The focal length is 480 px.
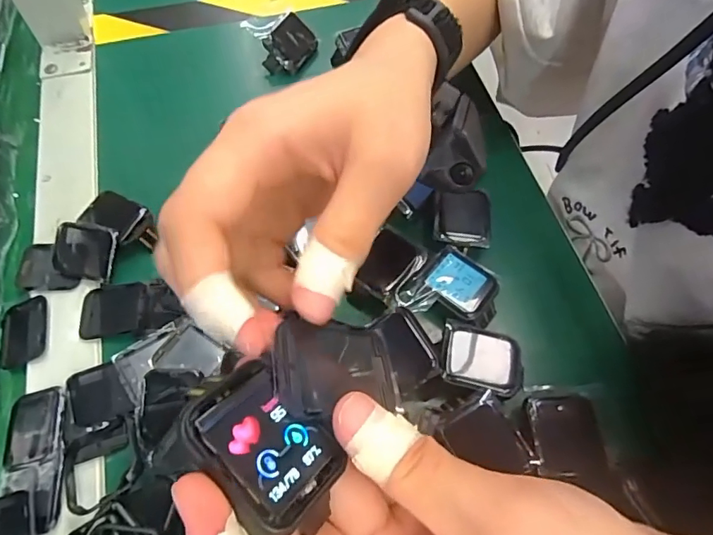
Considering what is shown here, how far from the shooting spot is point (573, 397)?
0.26 metres

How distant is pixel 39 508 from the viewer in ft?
0.75

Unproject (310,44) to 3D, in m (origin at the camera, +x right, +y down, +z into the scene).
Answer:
(-0.038, -0.182, 0.387)

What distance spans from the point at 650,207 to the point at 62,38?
44.8cm

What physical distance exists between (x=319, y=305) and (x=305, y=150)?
0.05m

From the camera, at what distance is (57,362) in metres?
0.26

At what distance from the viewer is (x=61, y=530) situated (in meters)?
0.22

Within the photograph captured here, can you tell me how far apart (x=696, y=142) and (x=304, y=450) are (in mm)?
208

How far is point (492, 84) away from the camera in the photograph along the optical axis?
0.41m

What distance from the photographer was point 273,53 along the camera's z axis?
37.5 centimetres

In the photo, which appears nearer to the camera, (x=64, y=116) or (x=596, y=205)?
(x=596, y=205)

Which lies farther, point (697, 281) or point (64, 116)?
point (64, 116)

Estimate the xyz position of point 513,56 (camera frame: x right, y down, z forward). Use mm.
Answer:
(98, -132, 302)

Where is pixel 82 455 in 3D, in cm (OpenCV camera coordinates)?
(-14.2, 9.8, 24.2)

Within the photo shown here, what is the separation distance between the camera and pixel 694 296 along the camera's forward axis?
0.23 m

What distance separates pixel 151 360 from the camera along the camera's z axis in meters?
0.26

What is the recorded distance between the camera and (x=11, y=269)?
0.29 metres

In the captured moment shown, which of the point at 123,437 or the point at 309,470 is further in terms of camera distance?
the point at 123,437

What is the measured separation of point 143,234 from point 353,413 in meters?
0.22

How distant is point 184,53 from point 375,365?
38.6 centimetres

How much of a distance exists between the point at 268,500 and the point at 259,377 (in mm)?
35

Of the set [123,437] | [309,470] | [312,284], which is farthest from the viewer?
[123,437]

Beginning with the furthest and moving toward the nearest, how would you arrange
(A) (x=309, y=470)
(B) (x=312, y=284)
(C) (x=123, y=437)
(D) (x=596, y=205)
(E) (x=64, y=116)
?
(E) (x=64, y=116), (D) (x=596, y=205), (C) (x=123, y=437), (B) (x=312, y=284), (A) (x=309, y=470)
